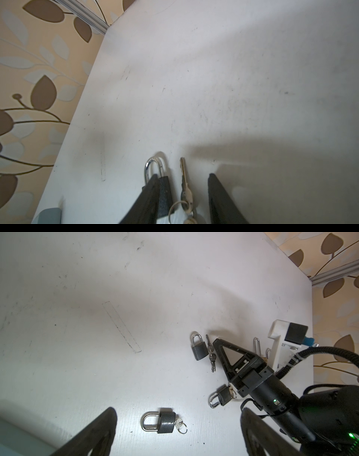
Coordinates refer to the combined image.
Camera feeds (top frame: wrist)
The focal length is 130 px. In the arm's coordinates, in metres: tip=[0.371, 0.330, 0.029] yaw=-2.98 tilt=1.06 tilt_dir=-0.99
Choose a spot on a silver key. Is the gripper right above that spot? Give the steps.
Silver key: pixel (183, 179)
Going straight down, the gripper lands at: (195, 179)
Error right in the picture ≈ -0.011 m
Error up in the picture ≈ 0.000 m
Picture right, in the arm's axes = (cos(yaw), sin(yaw)) = (cos(-2.98), sin(-2.98)) = (-0.987, -0.161)
Picture up, in the arm's axes = (-sin(yaw), cos(yaw)) = (0.161, -0.987)
Move = error right * picture right + error up * picture up = -0.011 * (-0.987, -0.161) + 0.000 * (0.161, -0.987) = (0.011, 0.002) m
New position = tip + move = (0.371, 0.330) + (0.011, 0.002) = (0.382, 0.332) m
Length of the move = sqrt(0.011^2 + 0.002^2) = 0.011 m
Lined up (within 0.02 m)? 0.011 < 0.02, so yes
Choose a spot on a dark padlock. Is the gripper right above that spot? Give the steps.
Dark padlock: pixel (163, 188)
Going straight down, the gripper lands at: (195, 179)
Error right in the picture ≈ -0.029 m
Error up in the picture ≈ -0.007 m
Picture right, in the arm's axes = (cos(yaw), sin(yaw)) = (cos(-2.98), sin(-2.98)) = (-0.987, -0.161)
Picture up, in the arm's axes = (-sin(yaw), cos(yaw)) = (0.161, -0.987)
Move = error right * picture right + error up * picture up = -0.029 * (-0.987, -0.161) + (-0.007) * (0.161, -0.987) = (0.027, 0.012) m
New position = tip + move = (0.371, 0.330) + (0.027, 0.012) = (0.398, 0.342) m
Length of the move = sqrt(0.027^2 + 0.012^2) = 0.030 m
Lined up (within 0.02 m)? 0.030 >= 0.02, so no
